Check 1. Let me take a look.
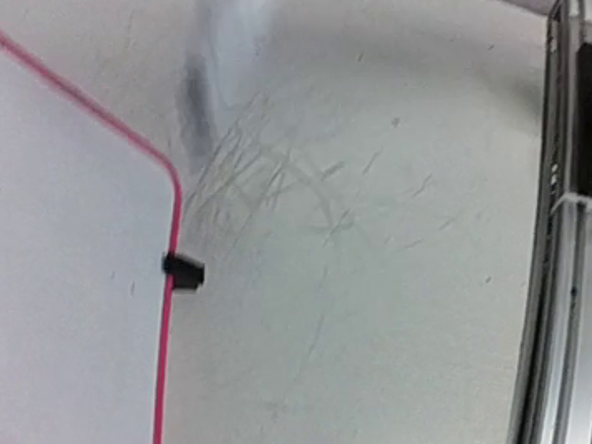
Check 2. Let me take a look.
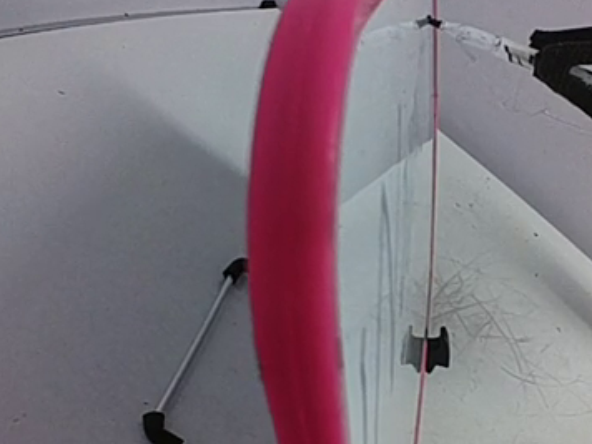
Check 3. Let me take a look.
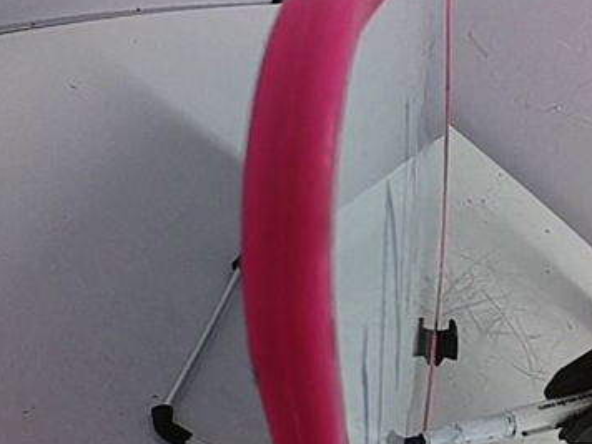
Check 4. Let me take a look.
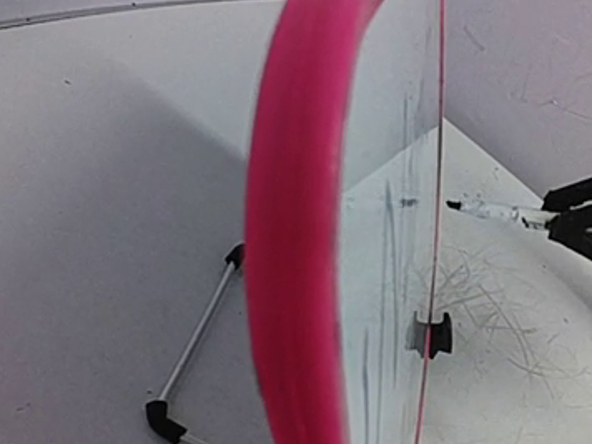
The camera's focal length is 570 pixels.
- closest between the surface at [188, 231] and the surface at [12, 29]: The surface at [188, 231].
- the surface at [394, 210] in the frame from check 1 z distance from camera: 16.5 inches.
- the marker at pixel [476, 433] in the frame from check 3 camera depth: 6.0 inches.
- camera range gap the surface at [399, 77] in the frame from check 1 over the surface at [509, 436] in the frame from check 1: 6.1 inches.
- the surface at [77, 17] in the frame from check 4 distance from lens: 21.7 inches.
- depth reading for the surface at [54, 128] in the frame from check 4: 15.8 inches.
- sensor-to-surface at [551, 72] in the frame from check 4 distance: 27.2 inches.
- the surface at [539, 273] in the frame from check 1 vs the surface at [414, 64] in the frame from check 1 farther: The surface at [414, 64] in the frame from check 1.
